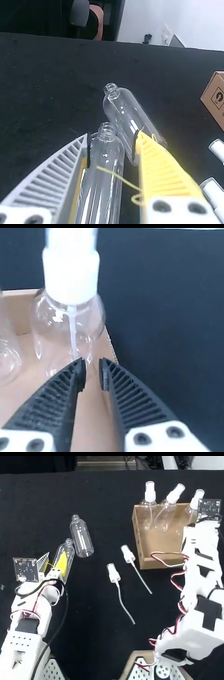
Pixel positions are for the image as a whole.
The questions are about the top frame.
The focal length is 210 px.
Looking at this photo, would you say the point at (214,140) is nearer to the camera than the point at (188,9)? yes
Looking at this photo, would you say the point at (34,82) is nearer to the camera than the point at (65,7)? yes
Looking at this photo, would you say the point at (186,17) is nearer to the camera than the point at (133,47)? no
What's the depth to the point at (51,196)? 8.6 cm
